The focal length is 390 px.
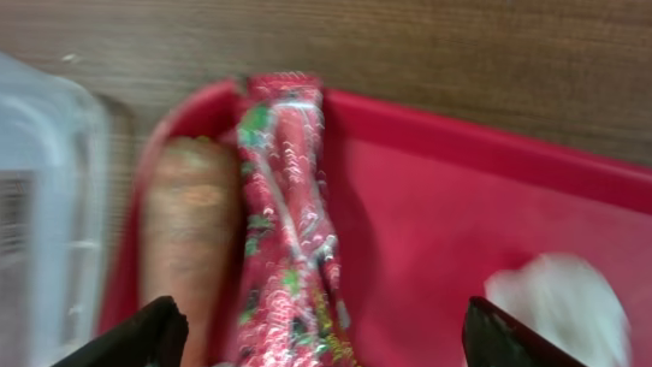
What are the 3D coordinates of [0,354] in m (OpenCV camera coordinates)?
(-0.153, 0.080, 0.182)

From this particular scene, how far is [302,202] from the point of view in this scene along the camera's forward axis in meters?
0.142

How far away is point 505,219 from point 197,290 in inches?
4.88

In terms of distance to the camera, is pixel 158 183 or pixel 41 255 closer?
pixel 158 183

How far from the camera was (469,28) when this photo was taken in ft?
0.544

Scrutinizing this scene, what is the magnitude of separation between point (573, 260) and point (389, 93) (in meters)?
0.101

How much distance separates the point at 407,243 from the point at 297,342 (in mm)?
59

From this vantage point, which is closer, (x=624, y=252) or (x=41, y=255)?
(x=624, y=252)

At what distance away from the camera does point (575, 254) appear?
0.509 feet

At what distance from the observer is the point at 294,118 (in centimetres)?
14.9

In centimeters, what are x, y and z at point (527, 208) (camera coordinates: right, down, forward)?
(8.1, 1.0, 15.7)

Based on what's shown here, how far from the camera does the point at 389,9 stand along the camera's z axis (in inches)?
6.67

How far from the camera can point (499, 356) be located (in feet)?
0.248

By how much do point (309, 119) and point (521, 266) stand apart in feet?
0.338

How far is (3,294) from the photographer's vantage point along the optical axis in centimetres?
18.3

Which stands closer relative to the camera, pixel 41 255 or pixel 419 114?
pixel 419 114

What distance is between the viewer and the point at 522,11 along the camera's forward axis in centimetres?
16.4

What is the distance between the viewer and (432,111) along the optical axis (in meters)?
0.166

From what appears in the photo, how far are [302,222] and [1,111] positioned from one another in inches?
6.36

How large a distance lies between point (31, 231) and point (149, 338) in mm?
147

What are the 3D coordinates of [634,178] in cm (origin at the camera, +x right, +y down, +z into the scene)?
(11.1, -0.2, 14.0)
